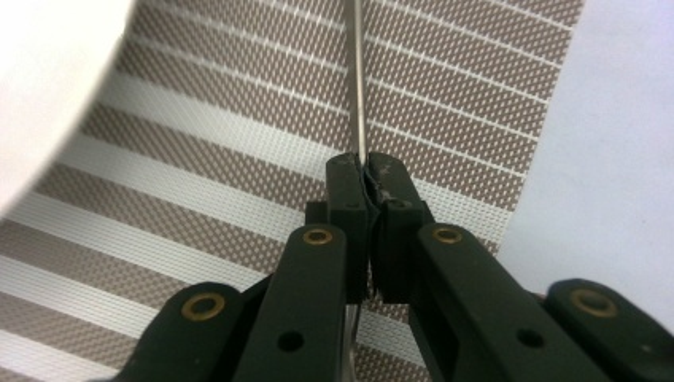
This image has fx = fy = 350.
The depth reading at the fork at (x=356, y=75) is 11.0 cm.
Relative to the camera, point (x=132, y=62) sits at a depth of 11.1 cm.
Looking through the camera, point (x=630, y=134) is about 11.3 cm away.
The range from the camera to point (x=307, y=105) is 11.2 cm.
